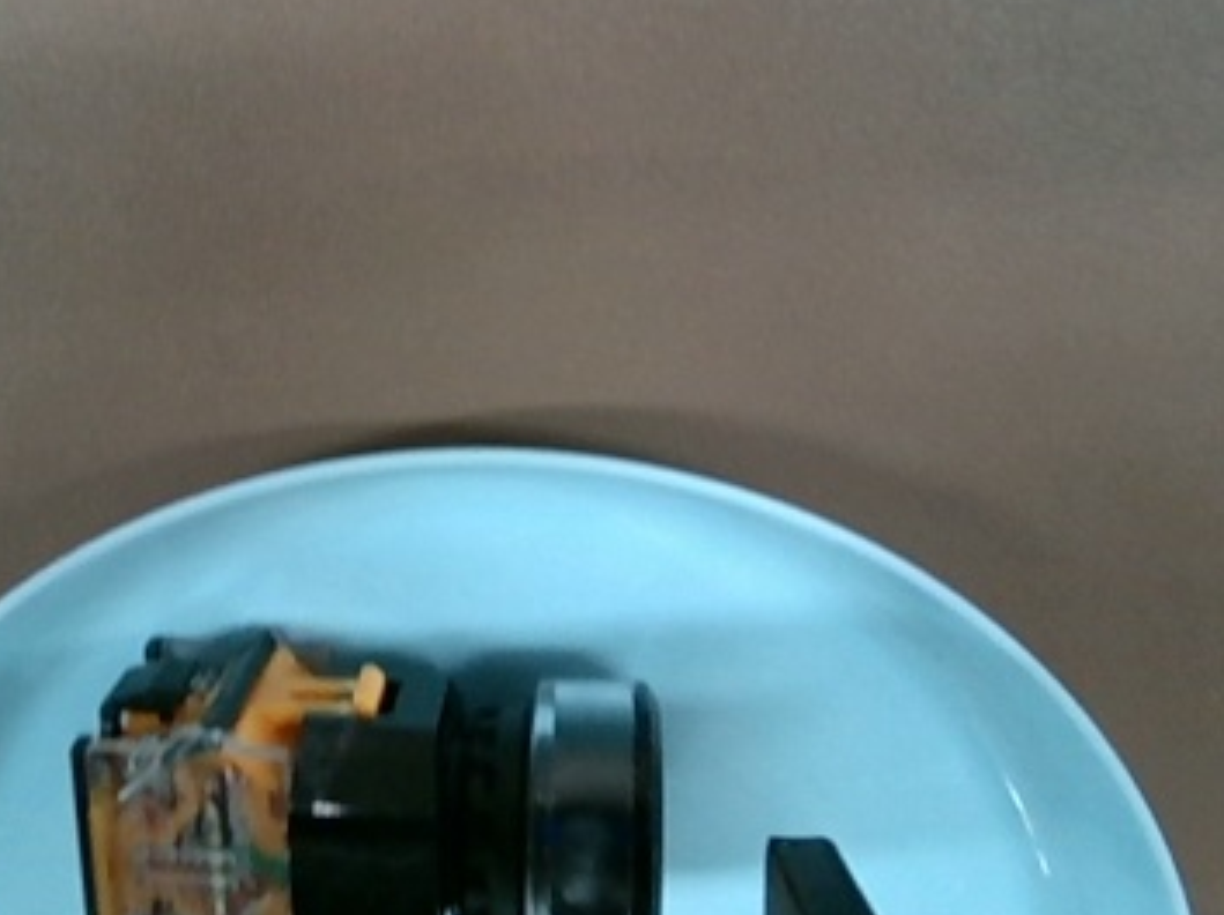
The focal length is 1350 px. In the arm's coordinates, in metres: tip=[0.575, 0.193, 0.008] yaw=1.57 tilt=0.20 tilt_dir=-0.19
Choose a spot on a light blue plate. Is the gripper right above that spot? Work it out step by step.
Light blue plate: at (903, 660)
Spot straight below the gripper: (377, 869)
Error right in the picture ≈ 0.066 m
Error up in the picture ≈ 0.021 m
Picture right, in the arm's axes = (cos(yaw), sin(yaw)) = (cos(1.57), sin(1.57)) = (0.001, 1.000)
Picture up, in the arm's axes = (-sin(yaw), cos(yaw)) = (-1.000, 0.001)
Move = error right · picture right + error up · picture up = 0.066 · (0.001, 1.000) + 0.021 · (-1.000, 0.001) = (-0.021, 0.066) m
New position = tip + move = (0.575, 0.193) + (-0.021, 0.066) = (0.554, 0.259) m
Length of the move = √((-0.021)² + 0.066²) = 0.069 m
Lined up (within 0.02 m)? 0.069 ≥ 0.02, so no
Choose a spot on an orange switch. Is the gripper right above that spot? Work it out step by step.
Orange switch: at (365, 850)
Spot straight below the gripper: (377, 869)
Error right in the picture ≈ 0.001 m
Error up in the picture ≈ 0.013 m
Picture right, in the arm's axes = (cos(yaw), sin(yaw)) = (cos(1.57), sin(1.57)) = (0.001, 1.000)
Picture up, in the arm's axes = (-sin(yaw), cos(yaw)) = (-1.000, 0.001)
Move = error right · picture right + error up · picture up = 0.001 · (0.001, 1.000) + 0.013 · (-1.000, 0.001) = (-0.013, 0.001) m
New position = tip + move = (0.575, 0.193) + (-0.013, 0.001) = (0.562, 0.194) m
Length of the move = √((-0.013)² + 0.001²) = 0.013 m
Lined up (within 0.02 m)? 0.013 < 0.02, so yes
